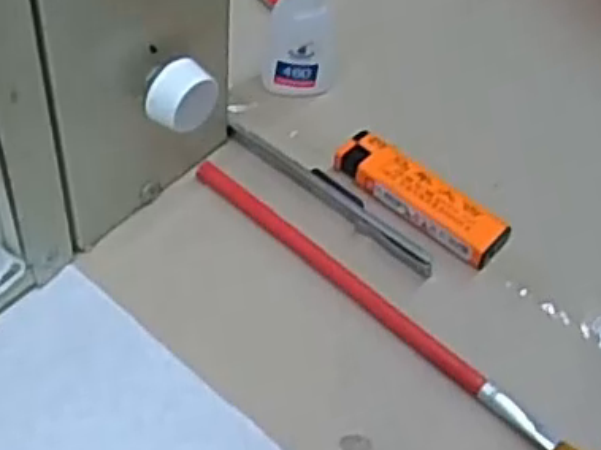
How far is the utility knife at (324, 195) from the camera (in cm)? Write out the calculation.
Edge pixels: (229, 124), (432, 272)
True size across the line of sight ≈ 10.7 cm
Size in the image = √((432 − 229)² + (272 − 124)²) = 251 px
Focal length ≈ 960 px
Depth = focal length × true size ÷ size in the image = 960 × 10.7 ÷ 251 = 40.9 cm
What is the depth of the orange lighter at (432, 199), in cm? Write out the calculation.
Edge pixels: (344, 144), (498, 251)
True size across the line of sight ≈ 8.0 cm
Size in the image = √((498 − 344)² + (251 − 144)²) = 188 px
Depth = focal length × true size ÷ size in the image = 960 × 8.0 ÷ 188 = 40.9 cm
